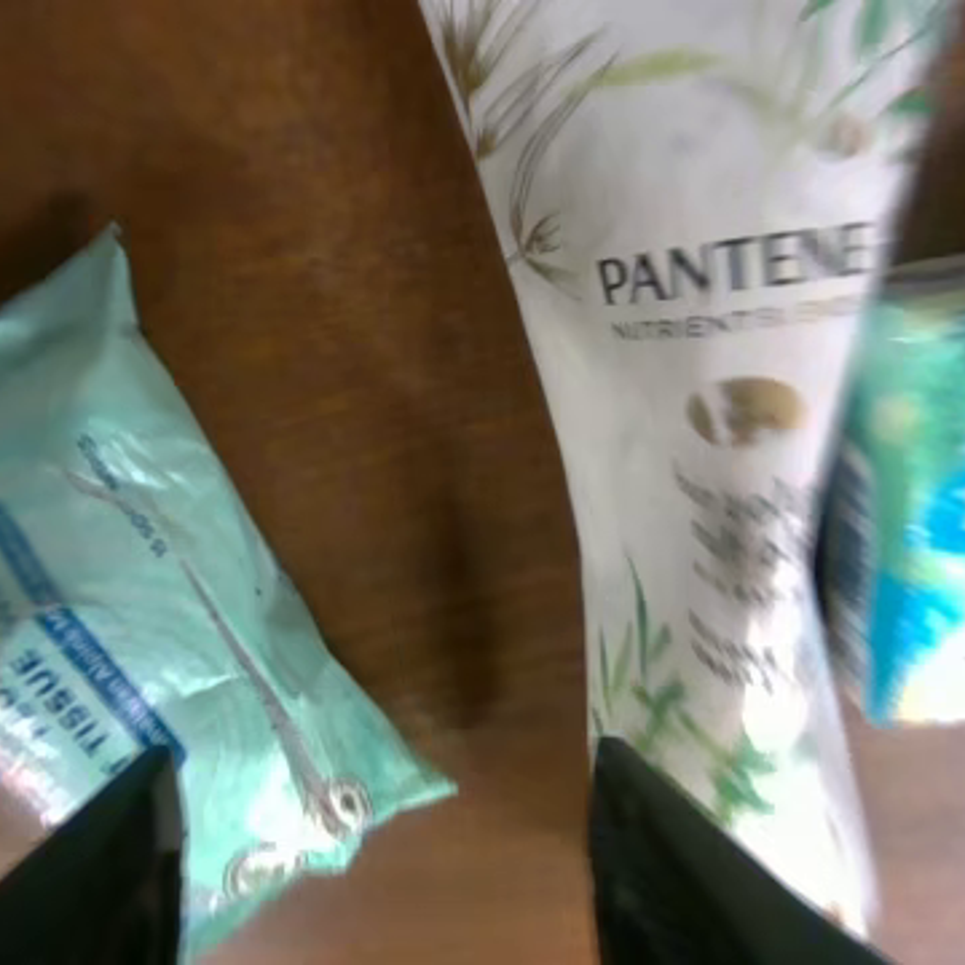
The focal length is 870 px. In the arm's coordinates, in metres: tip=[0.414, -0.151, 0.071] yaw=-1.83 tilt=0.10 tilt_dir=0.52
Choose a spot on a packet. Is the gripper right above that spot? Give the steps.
Packet: pixel (9, 550)
Spot straight below the gripper: (415, 512)
Error right in the picture ~ -0.059 m
Error up in the picture ~ 0.008 m, after correcting for the viewing angle (in raw pixels, the point is below the landing spot)
Picture right, in the arm's axes = (cos(yaw), sin(yaw)) = (cos(-1.83), sin(-1.83)) = (-0.256, -0.967)
Picture up, in the arm's axes = (-sin(yaw), cos(yaw)) = (0.967, -0.256)
Move = error right * picture right + error up * picture up = -0.059 * (-0.256, -0.967) + 0.008 * (0.967, -0.256) = (0.023, 0.055) m
Target = tip + move = (0.414, -0.151) + (0.023, 0.055) = (0.437, -0.096) m
Length of the move = sqrt(0.023**2 + 0.055**2) = 0.060 m
Lined up (within 0.02 m)? 0.060 >= 0.02, so no
